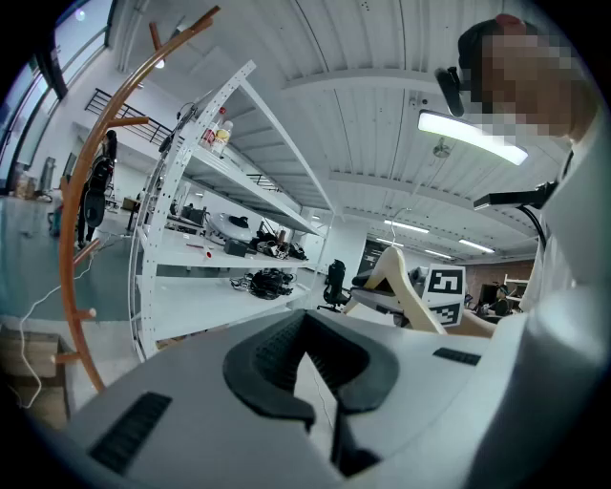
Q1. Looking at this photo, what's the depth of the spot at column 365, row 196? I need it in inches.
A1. ~141.8 in

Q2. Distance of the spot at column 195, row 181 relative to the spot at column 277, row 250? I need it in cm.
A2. ~87.7 cm

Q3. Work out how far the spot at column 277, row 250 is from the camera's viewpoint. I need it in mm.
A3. ~1296 mm

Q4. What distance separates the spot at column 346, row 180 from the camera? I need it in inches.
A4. ~112.5 in

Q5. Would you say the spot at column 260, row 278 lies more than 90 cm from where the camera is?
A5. yes

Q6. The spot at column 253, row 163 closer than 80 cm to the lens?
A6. no

